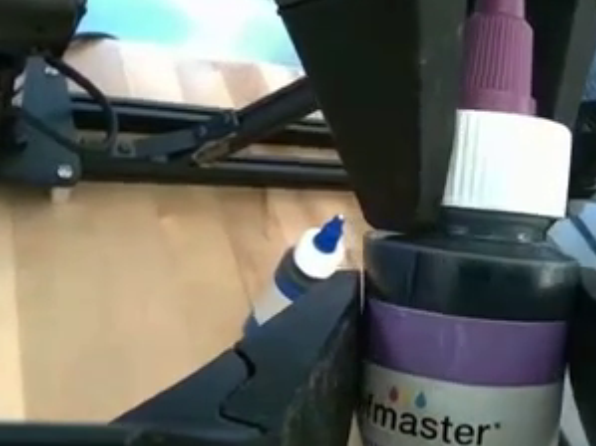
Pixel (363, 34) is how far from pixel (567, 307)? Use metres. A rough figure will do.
0.05 m

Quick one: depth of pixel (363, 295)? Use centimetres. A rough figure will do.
10 cm

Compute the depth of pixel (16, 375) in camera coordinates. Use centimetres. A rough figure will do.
37 cm

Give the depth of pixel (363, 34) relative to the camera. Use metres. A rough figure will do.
0.09 m

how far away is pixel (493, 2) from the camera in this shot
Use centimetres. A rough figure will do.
10 cm

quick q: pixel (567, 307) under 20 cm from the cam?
yes

